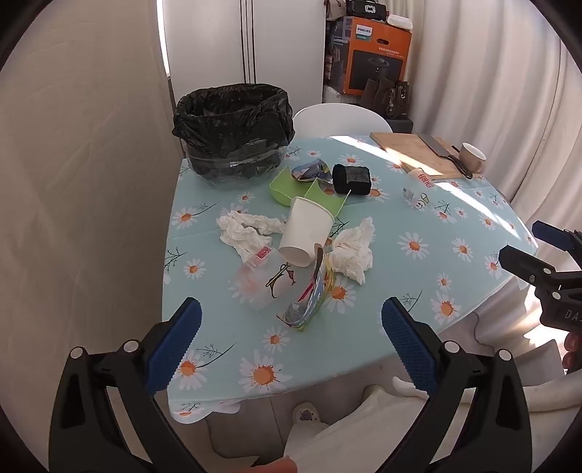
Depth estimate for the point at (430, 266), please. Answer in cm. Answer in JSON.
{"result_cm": 34.7}

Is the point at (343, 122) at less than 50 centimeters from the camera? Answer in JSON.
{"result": false}

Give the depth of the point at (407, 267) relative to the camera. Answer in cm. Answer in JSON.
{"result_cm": 34.7}

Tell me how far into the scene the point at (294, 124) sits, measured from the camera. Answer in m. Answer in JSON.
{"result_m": 0.665}

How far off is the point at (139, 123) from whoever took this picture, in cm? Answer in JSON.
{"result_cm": 63.0}

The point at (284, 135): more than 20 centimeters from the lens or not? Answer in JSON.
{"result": true}

